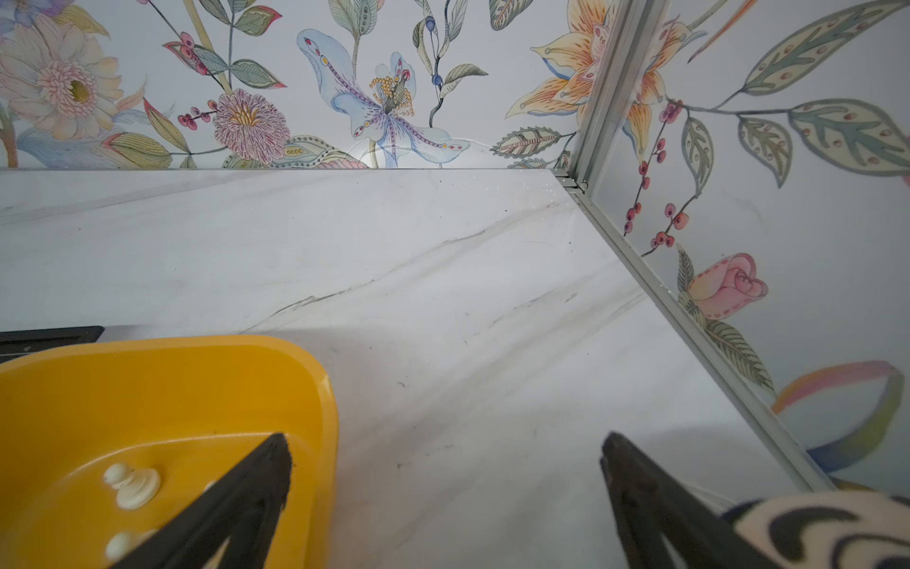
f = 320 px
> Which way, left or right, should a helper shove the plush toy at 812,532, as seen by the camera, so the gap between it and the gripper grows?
Right.
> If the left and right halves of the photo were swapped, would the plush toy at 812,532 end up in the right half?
No.
